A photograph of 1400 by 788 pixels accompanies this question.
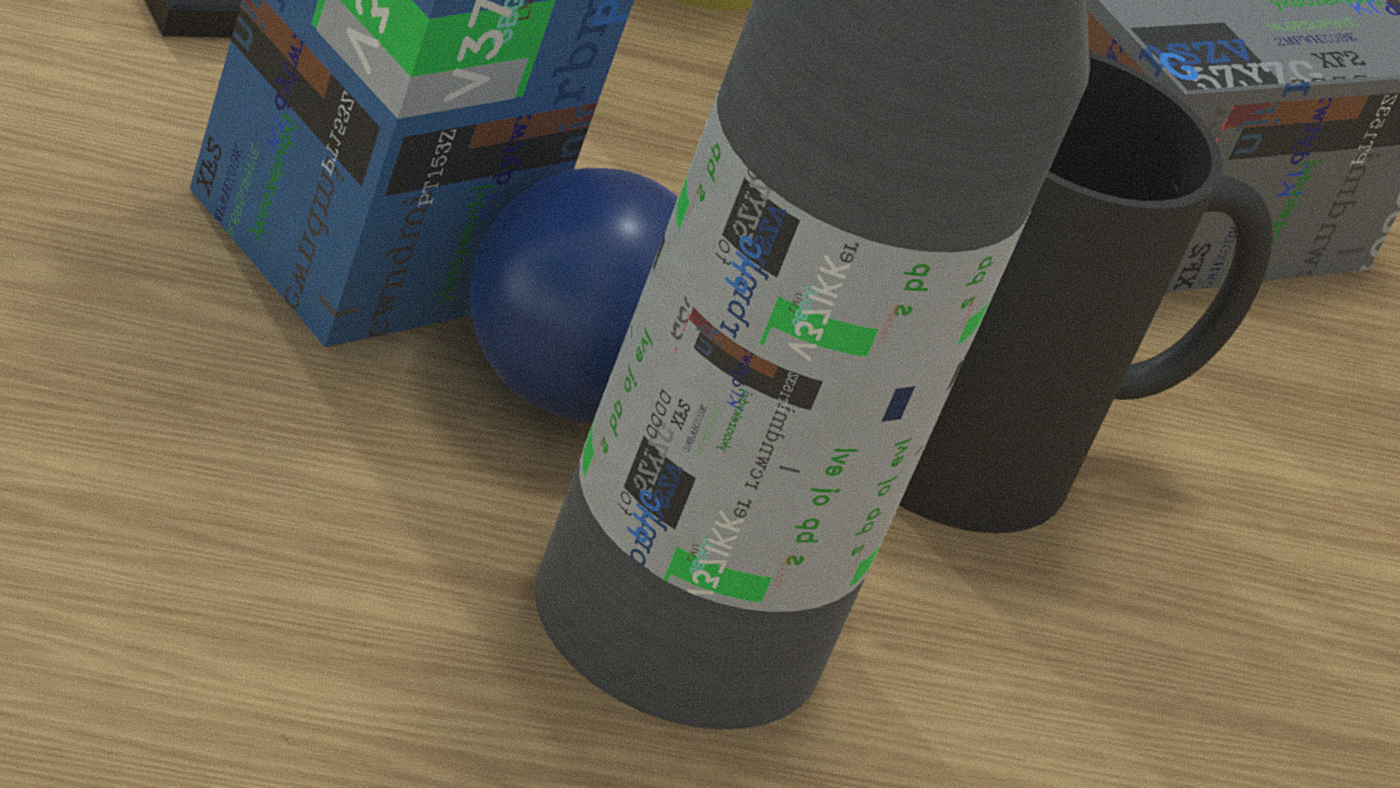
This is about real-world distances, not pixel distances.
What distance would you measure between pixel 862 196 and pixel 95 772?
0.214 m

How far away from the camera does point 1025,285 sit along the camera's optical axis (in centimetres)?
95.5

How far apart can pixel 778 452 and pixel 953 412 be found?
0.135 m

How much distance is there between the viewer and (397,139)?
939mm

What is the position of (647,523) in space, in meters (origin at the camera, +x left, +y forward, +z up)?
(0.012, 0.880, -0.031)

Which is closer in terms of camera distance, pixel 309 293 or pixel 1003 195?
pixel 1003 195

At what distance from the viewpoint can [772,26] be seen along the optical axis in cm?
81.4

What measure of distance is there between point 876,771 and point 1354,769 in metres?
0.141

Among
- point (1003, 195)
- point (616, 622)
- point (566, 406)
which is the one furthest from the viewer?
point (566, 406)

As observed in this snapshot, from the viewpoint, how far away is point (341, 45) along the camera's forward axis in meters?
0.946

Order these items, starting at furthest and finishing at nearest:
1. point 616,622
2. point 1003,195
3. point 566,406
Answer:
point 566,406, point 616,622, point 1003,195

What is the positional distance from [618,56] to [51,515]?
30.2 cm

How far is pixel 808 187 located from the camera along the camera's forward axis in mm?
817

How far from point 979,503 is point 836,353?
17.0 centimetres

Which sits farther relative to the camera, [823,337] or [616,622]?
[616,622]

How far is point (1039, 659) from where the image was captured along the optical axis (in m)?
0.970

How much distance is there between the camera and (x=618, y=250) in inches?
37.21

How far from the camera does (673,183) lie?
3.574 ft

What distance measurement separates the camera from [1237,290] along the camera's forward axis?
1.018 meters

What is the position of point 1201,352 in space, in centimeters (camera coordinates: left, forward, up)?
(-13.8, 102.8, 1.1)

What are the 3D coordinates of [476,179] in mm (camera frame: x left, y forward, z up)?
(58, 970, 56)

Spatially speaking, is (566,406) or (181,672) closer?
(181,672)

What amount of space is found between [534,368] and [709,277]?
120 millimetres
